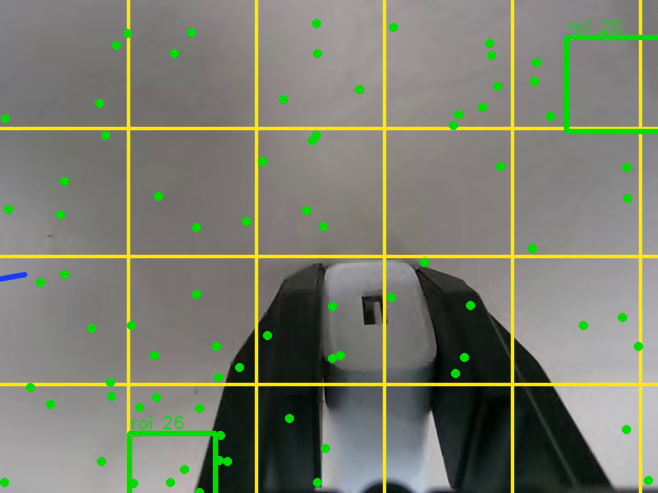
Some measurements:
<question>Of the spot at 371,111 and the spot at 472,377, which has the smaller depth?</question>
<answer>The spot at 472,377.</answer>
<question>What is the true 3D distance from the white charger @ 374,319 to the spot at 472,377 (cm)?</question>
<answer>2.4 centimeters.</answer>
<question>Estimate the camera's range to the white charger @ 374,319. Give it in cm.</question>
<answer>8.2 centimeters.</answer>
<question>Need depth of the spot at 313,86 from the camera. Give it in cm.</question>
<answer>8.3 centimeters.</answer>
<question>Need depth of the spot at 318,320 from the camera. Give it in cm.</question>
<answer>7.4 centimeters.</answer>
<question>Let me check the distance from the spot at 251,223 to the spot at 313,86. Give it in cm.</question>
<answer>3.3 centimeters.</answer>
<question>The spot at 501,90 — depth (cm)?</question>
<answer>8.4 centimeters.</answer>
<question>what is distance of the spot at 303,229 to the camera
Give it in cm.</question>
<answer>9.5 centimeters.</answer>
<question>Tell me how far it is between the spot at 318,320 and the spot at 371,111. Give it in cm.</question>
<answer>4.5 centimeters.</answer>
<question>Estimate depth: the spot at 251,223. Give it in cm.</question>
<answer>9.3 centimeters.</answer>
